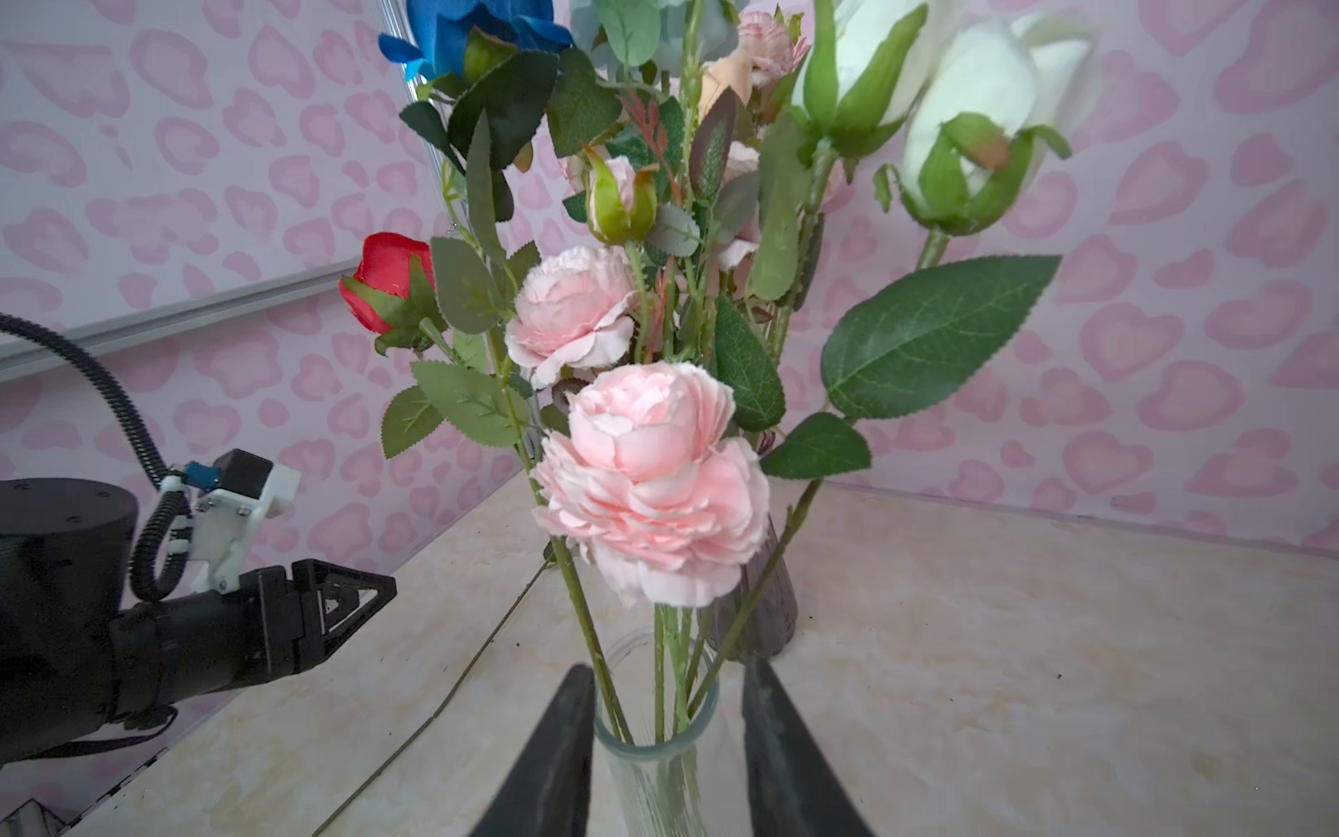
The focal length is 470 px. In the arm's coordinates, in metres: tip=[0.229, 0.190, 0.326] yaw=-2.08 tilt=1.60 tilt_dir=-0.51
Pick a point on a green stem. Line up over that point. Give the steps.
Green stem: at (797, 515)
Spot straight below the gripper: below the picture
Error right in the picture ≈ 0.048 m
Error up in the picture ≈ 0.096 m
Picture right, in the arm's axes = (cos(yaw), sin(yaw)) = (cos(-2.08), sin(-2.08)) = (-0.487, -0.873)
Picture up, in the arm's axes = (-sin(yaw), cos(yaw)) = (0.873, -0.487)
Move = error right · picture right + error up · picture up = 0.048 · (-0.487, -0.873) + 0.096 · (0.873, -0.487) = (0.060, -0.089) m
New position = tip + move = (0.229, 0.190) + (0.060, -0.089) = (0.289, 0.101) m
Distance to move = √(0.060² + (-0.089)²) = 0.107 m
Lined up to begin with (within 0.02 m)? 0.107 ≥ 0.02, so no
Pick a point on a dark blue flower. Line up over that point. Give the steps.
Dark blue flower: at (541, 33)
Spot straight below the gripper: below the picture
Error right in the picture ≈ -0.017 m
Error up in the picture ≈ 0.164 m
Picture right, in the arm's axes = (cos(yaw), sin(yaw)) = (cos(-2.08), sin(-2.08)) = (-0.487, -0.873)
Picture up, in the arm's axes = (-sin(yaw), cos(yaw)) = (0.873, -0.487)
Move = error right · picture right + error up · picture up = -0.017 · (-0.487, -0.873) + 0.164 · (0.873, -0.487) = (0.151, -0.065) m
New position = tip + move = (0.229, 0.190) + (0.151, -0.065) = (0.380, 0.125) m
Distance to move = √(0.151² + (-0.065)²) = 0.164 m
Lined up to begin with (within 0.02 m)? 0.164 ≥ 0.02, so no
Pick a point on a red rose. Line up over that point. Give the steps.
Red rose: at (383, 271)
Spot straight below the gripper: below the picture
Error right in the picture ≈ -0.147 m
Error up in the picture ≈ 0.217 m
Picture right, in the arm's axes = (cos(yaw), sin(yaw)) = (cos(-2.08), sin(-2.08)) = (-0.487, -0.873)
Picture up, in the arm's axes = (-sin(yaw), cos(yaw)) = (0.873, -0.487)
Move = error right · picture right + error up · picture up = -0.147 · (-0.487, -0.873) + 0.217 · (0.873, -0.487) = (0.261, 0.023) m
New position = tip + move = (0.229, 0.190) + (0.261, 0.023) = (0.490, 0.213) m
Distance to move = √(0.261² + 0.023²) = 0.262 m
Lined up to begin with (within 0.02 m)? 0.262 ≥ 0.02, so no
